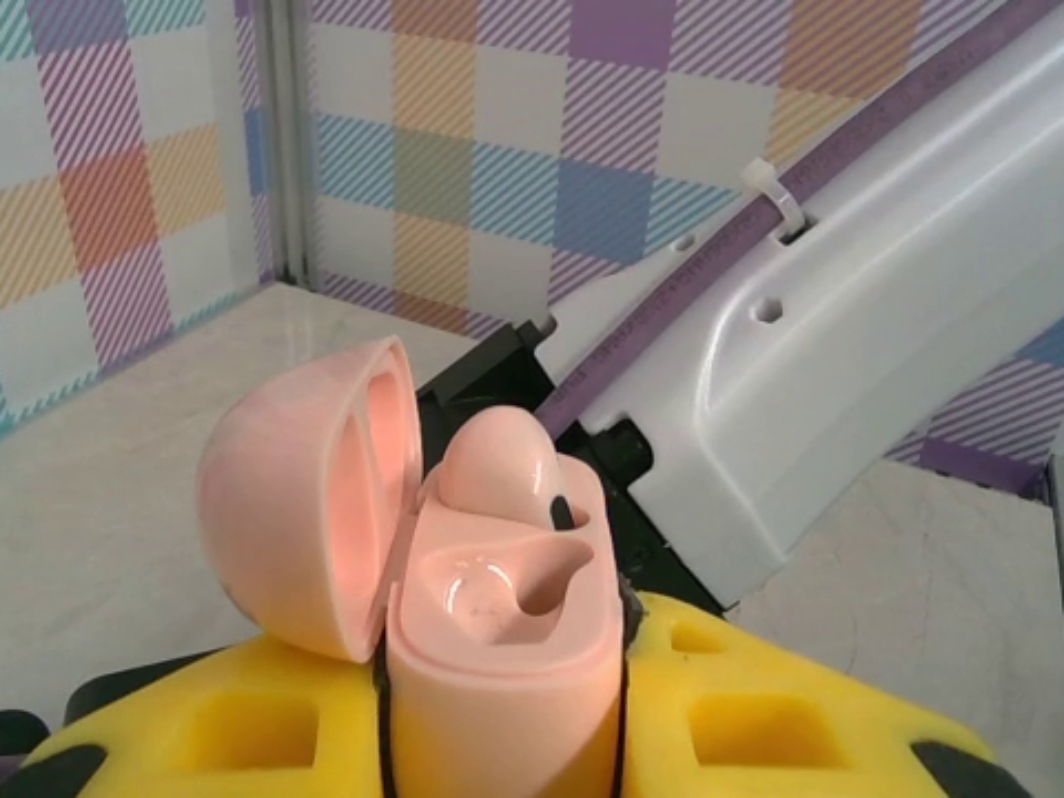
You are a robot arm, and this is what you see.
Suppose someone rolled the lid @ (313, 468) directly at the pale pink earbud @ (499, 473). Would it head toward the right or left of the photo? right
Hauling the lid @ (313, 468) over to the pale pink earbud @ (499, 473), which side of the lid @ (313, 468) is the trailing side, left or right? left
